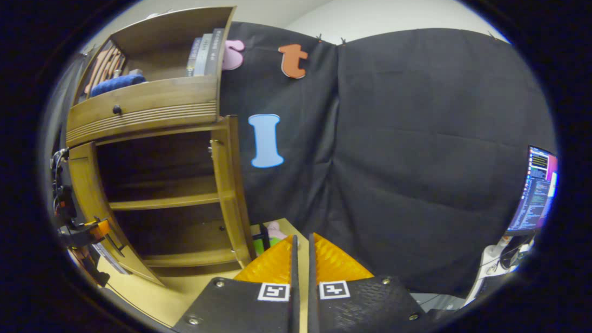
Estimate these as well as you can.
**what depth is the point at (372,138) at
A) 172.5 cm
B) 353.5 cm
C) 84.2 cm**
C) 84.2 cm

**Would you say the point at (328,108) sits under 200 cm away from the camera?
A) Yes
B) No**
A) Yes

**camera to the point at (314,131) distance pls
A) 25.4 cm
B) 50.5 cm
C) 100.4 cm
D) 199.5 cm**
C) 100.4 cm

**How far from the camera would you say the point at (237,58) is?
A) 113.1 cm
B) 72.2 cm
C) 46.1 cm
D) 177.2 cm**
B) 72.2 cm

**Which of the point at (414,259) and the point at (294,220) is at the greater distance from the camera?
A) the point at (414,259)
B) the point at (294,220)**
B) the point at (294,220)

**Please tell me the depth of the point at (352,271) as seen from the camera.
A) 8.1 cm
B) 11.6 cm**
A) 8.1 cm

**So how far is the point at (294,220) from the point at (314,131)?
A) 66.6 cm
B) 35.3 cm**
A) 66.6 cm

